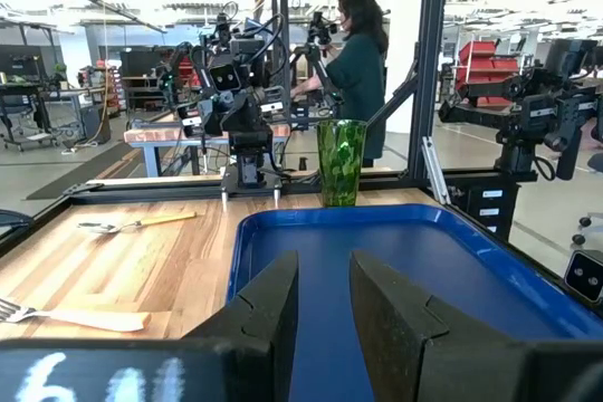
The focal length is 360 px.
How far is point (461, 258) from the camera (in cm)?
49.8
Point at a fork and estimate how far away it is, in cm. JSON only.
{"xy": [0, 308], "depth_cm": 41.1}
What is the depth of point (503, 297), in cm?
41.4
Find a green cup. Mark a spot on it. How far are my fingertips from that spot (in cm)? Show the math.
Where the fingertips would meet: pixel (328, 267), depth: about 11.0 cm
Green cup: pixel (341, 133), depth: about 64.7 cm
Forward = object depth - fingertip depth = 64.7 - 11.0 = 53.7 cm
Right of the fingertips: about 7.3 cm
Down from the fingertips: about -14.5 cm
Distance = sqrt(forward^2 + right^2 + down^2) = sqrt(53.7^2 + 7.3^2 + (-14.5)^2) = 56.1 cm
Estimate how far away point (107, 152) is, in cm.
488.0
